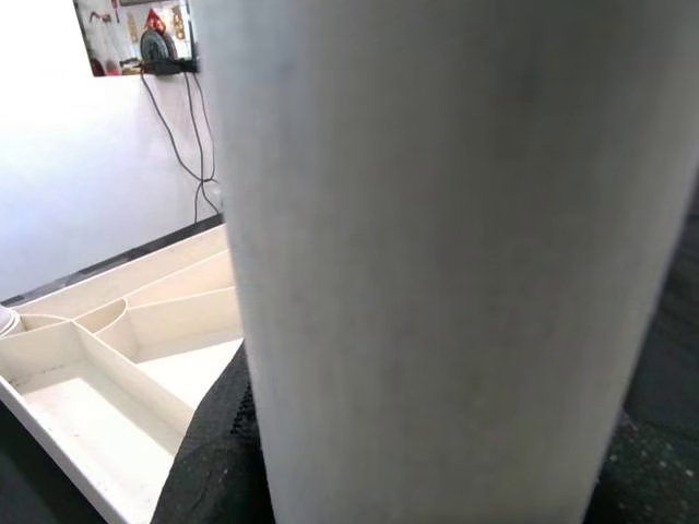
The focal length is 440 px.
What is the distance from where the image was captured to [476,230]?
44 mm

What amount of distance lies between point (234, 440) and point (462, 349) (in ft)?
0.12

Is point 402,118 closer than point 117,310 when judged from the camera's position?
Yes

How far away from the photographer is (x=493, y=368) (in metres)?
0.05

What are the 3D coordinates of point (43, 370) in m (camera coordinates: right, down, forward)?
(-0.192, 0.070, 0.273)

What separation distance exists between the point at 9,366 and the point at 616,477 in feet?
1.02

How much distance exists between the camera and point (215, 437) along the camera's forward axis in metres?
0.06

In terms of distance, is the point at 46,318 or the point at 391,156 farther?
the point at 46,318

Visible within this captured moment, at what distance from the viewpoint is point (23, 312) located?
0.933ft

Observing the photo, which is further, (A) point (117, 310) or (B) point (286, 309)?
(A) point (117, 310)

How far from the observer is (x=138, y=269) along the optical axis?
1.133 feet

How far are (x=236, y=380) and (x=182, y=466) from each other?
0.051 ft

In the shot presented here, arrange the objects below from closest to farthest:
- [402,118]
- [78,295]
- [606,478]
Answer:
[402,118] → [606,478] → [78,295]

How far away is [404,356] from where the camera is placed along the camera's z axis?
0.05 m

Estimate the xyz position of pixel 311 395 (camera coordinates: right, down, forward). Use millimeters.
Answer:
(-5, 18, 56)

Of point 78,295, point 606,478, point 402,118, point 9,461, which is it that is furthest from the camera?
point 78,295

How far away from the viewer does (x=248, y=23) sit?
0.138 ft

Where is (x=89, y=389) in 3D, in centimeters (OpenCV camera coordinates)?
(-15.6, 7.7, 26.0)

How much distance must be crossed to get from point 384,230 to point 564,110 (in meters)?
0.02

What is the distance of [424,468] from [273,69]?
0.166 feet

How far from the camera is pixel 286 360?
0.06 m

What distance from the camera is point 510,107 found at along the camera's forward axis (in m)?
0.04

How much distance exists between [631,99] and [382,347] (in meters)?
0.04
